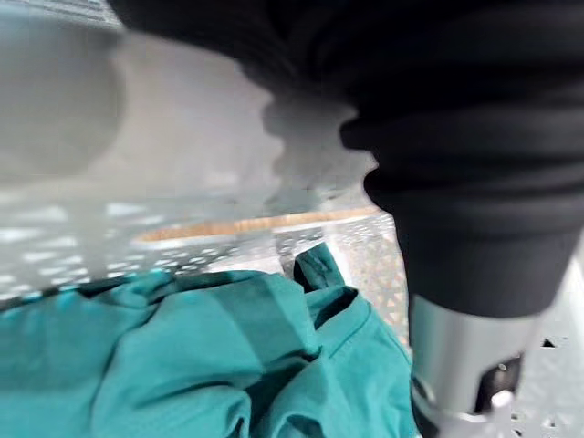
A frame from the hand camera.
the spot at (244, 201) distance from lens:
8.1 centimetres
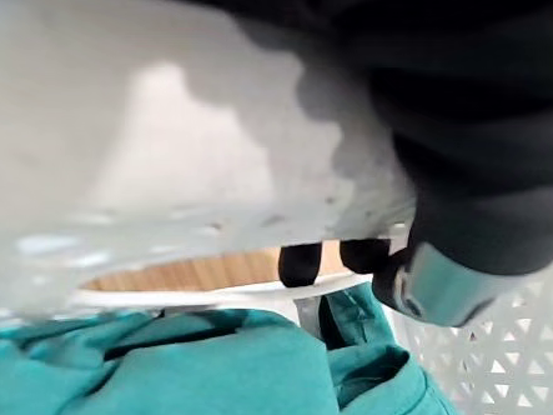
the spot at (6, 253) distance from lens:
6.9 centimetres
